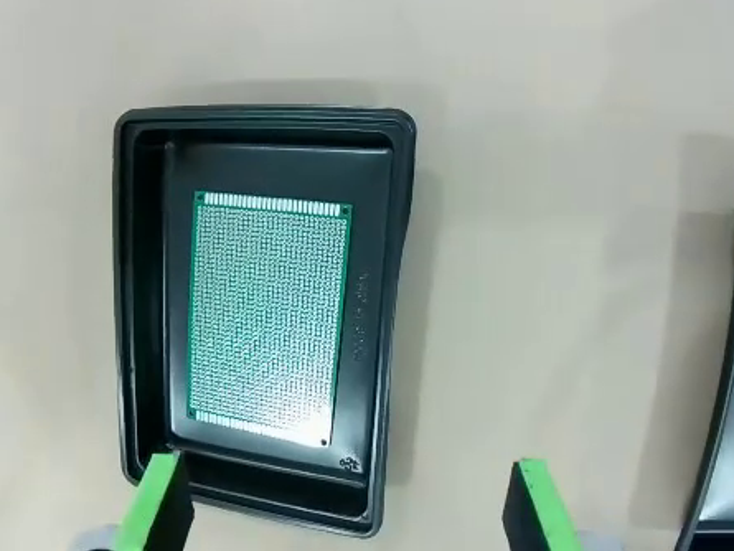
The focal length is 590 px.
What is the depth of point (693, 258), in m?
0.23
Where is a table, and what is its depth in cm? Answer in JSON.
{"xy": [555, 43], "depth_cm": 23.0}
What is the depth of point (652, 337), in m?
0.24
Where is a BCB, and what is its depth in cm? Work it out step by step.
Position in the image: (266, 315)
Edge pixels: (254, 432), (274, 199)
Apparent size = √((274 − 254)² + (432 − 199)²) = 234 px
Physical size ≈ 11.9 cm
Depth = focal length × physical size / apparent size = 590 × 11.9 / 234 = 30.0 cm
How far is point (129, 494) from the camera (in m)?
0.33
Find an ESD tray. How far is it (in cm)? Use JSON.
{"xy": [139, 391], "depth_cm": 28.7}
